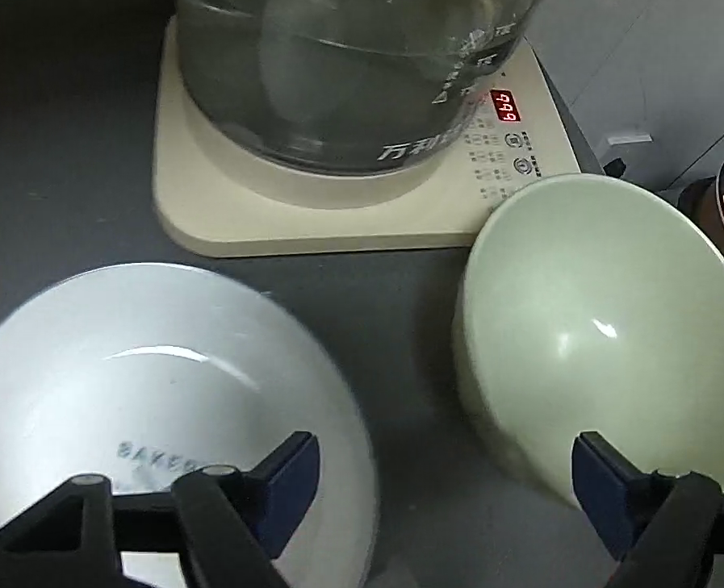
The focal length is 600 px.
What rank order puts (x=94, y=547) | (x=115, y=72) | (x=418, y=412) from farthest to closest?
(x=115, y=72), (x=418, y=412), (x=94, y=547)

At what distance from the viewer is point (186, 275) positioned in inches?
9.25

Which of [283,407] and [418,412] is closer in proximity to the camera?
[283,407]

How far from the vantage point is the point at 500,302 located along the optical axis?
0.257 m

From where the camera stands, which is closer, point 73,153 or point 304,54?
point 304,54

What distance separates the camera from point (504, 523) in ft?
0.824

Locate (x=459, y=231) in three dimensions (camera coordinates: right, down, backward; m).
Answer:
(0.046, -0.030, -0.280)

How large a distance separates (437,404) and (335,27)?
167 mm

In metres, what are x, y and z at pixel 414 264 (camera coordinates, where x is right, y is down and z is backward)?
(0.026, -0.015, -0.296)

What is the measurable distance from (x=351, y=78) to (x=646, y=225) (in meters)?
0.153

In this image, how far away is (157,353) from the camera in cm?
23.6

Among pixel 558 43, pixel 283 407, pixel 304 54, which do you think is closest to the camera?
pixel 304 54

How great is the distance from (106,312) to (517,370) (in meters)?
0.184

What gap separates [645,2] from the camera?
0.452 m

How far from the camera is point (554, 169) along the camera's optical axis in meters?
0.306

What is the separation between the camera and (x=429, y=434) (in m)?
0.262

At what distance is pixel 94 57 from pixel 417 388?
0.842 feet

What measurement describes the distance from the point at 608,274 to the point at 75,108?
290mm

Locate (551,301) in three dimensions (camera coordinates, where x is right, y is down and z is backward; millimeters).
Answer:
(89, 3, -275)

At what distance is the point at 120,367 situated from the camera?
9.09 inches

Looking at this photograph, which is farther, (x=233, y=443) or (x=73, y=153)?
(x=73, y=153)

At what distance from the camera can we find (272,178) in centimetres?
25.0

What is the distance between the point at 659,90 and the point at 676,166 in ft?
0.886
